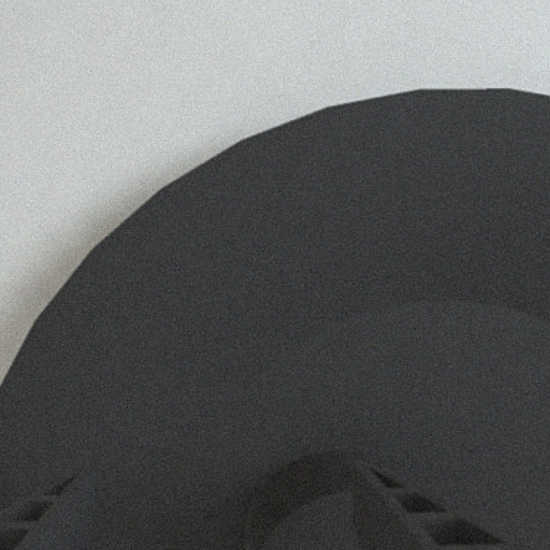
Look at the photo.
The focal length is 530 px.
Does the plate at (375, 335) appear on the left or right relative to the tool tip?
Right
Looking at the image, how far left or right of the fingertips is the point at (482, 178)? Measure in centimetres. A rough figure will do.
Right 6 centimeters
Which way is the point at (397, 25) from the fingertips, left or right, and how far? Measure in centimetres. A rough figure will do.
Right 4 centimeters
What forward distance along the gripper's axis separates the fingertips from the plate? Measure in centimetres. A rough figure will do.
Approximately 3 centimeters
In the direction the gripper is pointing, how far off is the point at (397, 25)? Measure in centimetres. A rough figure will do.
Approximately 3 centimeters
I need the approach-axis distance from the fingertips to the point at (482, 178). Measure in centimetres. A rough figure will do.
Approximately 2 centimeters
